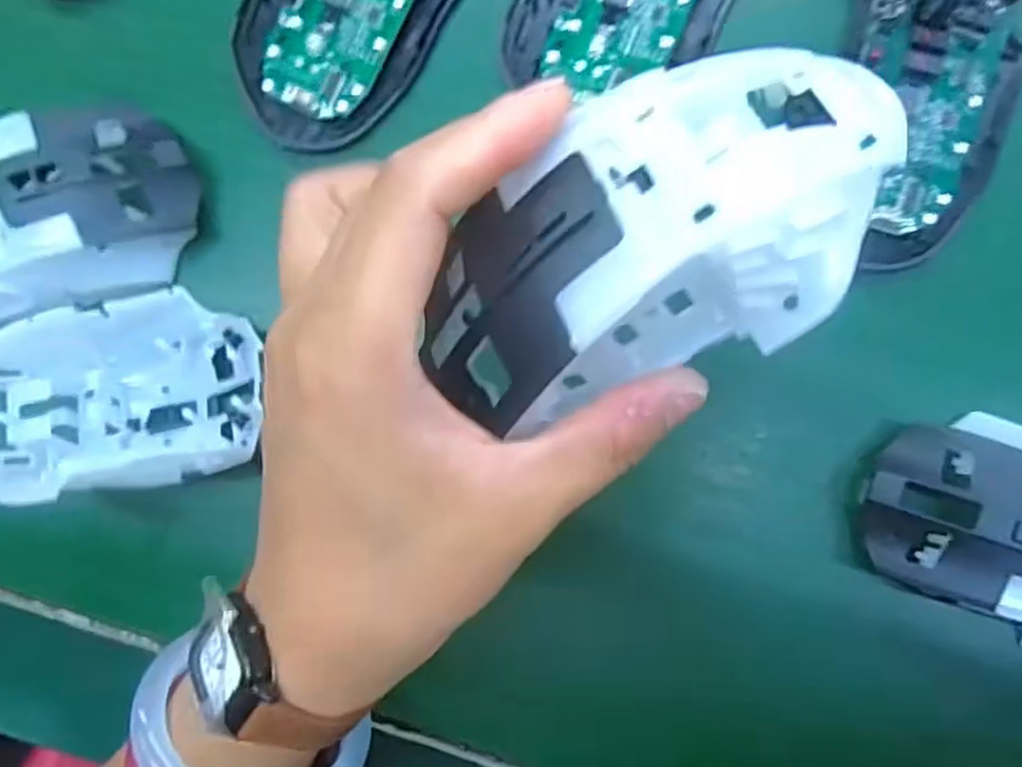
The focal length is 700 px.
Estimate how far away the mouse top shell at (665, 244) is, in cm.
14.9
